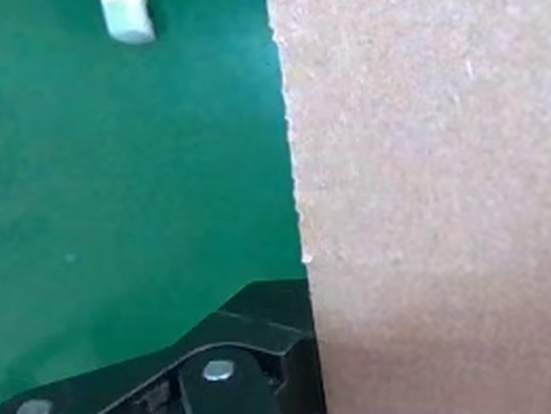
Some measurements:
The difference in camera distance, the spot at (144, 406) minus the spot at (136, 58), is -135 centimetres.
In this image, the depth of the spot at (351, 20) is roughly 12 centimetres.
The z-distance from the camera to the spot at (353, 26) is 12 centimetres.
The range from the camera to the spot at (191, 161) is 151 centimetres.
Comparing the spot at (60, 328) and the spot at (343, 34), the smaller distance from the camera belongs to the spot at (343, 34).
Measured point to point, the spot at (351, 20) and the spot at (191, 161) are 140 centimetres apart.
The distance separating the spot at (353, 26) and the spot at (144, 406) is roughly 6 centimetres.
